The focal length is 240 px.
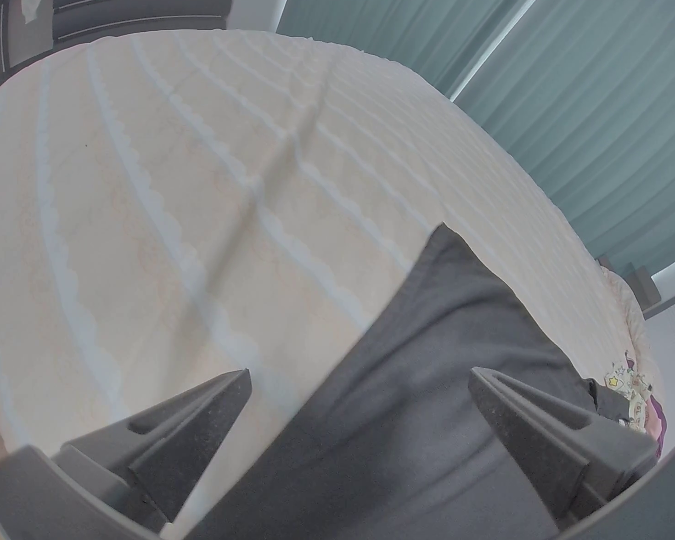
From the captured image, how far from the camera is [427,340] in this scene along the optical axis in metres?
0.175

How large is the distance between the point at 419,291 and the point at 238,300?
14.0 centimetres

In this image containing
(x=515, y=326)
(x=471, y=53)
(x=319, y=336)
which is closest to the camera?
(x=319, y=336)

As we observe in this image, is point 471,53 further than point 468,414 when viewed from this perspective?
Yes

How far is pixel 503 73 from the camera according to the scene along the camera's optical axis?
0.861 metres

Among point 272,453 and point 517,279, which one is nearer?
point 272,453

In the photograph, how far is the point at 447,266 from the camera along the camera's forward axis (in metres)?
0.230

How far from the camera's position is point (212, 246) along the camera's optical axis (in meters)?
0.148

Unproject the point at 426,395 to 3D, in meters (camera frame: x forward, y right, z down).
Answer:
(0.153, 0.062, 0.090)

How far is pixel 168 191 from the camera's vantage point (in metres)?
0.157

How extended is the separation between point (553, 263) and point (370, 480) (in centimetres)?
59.4

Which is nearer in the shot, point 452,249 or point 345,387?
point 345,387

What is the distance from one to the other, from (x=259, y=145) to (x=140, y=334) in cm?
19.5

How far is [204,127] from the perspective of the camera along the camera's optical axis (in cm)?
20.1

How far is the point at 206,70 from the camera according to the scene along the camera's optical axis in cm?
25.5

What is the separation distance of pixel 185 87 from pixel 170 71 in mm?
59

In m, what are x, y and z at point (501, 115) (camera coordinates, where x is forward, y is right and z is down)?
(1.006, 0.914, -0.876)

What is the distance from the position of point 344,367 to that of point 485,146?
2.926 ft

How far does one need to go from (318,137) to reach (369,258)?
0.170 meters

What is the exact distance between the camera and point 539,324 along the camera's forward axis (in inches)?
10.90

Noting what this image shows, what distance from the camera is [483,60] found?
88.0cm

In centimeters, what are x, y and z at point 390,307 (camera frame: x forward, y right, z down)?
(17.9, 4.0, 2.9)

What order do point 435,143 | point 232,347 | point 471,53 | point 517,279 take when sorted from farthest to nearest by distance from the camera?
point 471,53 > point 435,143 > point 517,279 > point 232,347
